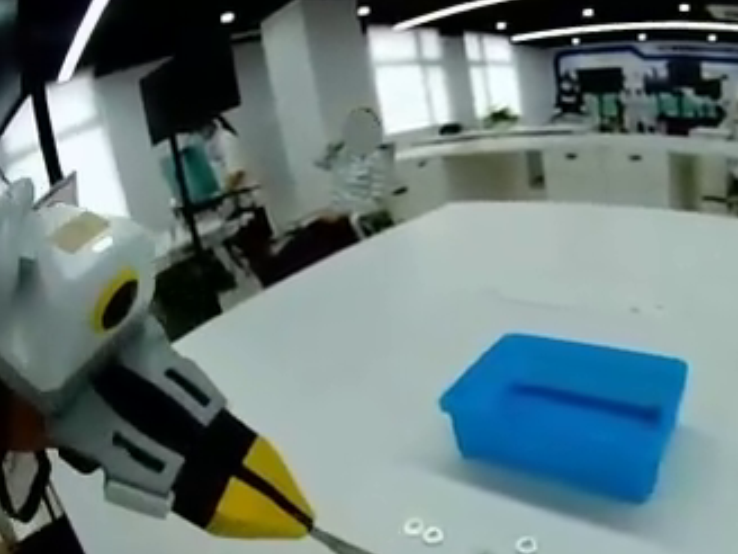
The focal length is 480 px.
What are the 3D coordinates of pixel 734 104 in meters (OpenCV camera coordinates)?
(3.691, -2.176, 3.839)

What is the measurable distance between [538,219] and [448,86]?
224.67 inches

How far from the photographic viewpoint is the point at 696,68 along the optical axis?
4070 mm

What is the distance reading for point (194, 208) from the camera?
1891 millimetres

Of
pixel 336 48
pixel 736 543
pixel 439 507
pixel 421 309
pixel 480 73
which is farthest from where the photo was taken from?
pixel 480 73

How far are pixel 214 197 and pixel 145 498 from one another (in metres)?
1.83

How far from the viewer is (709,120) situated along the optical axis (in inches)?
163.15

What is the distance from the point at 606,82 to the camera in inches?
187.62

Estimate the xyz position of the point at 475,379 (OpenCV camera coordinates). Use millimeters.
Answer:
(86, 83, 372)

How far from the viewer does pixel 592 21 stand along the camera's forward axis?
5.22 metres

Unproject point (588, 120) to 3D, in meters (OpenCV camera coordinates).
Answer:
(2.462, -2.004, 5.096)

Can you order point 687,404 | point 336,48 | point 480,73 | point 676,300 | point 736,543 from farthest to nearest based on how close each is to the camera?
point 480,73 → point 336,48 → point 676,300 → point 687,404 → point 736,543

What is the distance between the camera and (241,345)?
2.261 ft

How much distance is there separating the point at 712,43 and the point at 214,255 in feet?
19.48

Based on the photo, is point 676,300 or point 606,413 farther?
point 676,300

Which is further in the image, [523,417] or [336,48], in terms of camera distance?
[336,48]

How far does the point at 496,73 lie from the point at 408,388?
6.63 metres

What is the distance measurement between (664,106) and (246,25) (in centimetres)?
455.0

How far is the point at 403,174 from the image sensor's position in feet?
11.70

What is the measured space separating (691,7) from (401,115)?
386.9 cm

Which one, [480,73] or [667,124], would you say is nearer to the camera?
[667,124]

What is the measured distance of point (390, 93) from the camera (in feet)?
18.51

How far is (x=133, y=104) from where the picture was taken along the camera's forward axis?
4.04 metres
